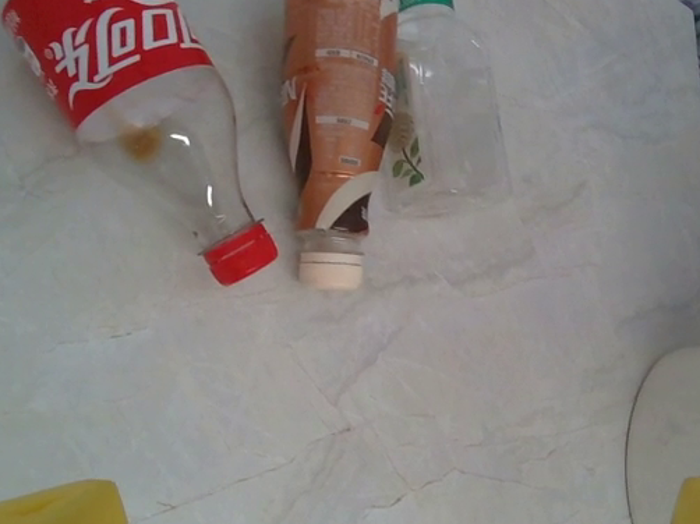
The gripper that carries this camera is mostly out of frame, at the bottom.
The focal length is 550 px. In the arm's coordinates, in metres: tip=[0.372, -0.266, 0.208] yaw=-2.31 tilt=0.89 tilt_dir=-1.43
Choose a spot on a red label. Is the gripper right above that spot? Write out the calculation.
Red label: at (96, 28)
Spot straight below the gripper: (133, 446)
Gap right in the picture ≈ -0.037 m
Gap up in the picture ≈ 0.148 m
Picture right, in the arm's axes = (cos(yaw), sin(yaw)) = (cos(-2.31), sin(-2.31)) = (-0.674, -0.739)
Picture up, in the arm's axes = (-sin(yaw), cos(yaw)) = (0.739, -0.674)
Move = gap right × picture right + gap up × picture up = -0.037 × (-0.674, -0.739) + 0.148 × (0.739, -0.674) = (0.134, -0.072) m
Target = tip + move = (0.372, -0.266) + (0.134, -0.072) = (0.506, -0.338) m
Length of the move = √(0.134² + (-0.072)²) = 0.152 m
Lined up (within 0.02 m)? 0.152 ≥ 0.02, so no
